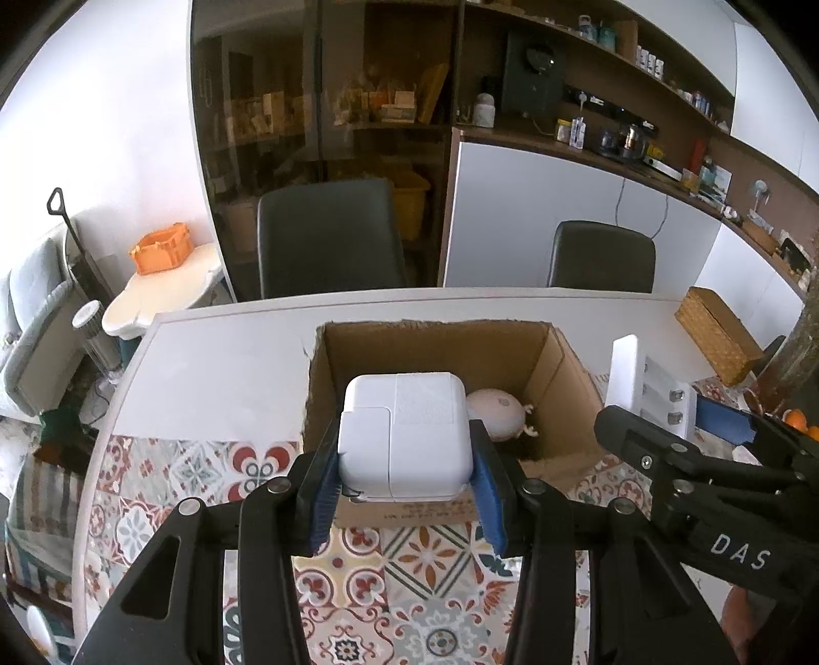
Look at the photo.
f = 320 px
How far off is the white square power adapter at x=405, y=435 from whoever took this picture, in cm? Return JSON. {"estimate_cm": 9.6}
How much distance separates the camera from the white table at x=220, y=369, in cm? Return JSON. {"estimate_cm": 42.5}
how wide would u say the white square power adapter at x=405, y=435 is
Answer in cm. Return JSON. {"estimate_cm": 4.2}
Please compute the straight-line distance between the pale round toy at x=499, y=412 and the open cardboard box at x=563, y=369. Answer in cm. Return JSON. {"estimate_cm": 7.9}
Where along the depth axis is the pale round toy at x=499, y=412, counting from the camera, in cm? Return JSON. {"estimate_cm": 31.0}
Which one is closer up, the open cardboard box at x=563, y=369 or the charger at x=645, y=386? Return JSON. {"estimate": "charger"}
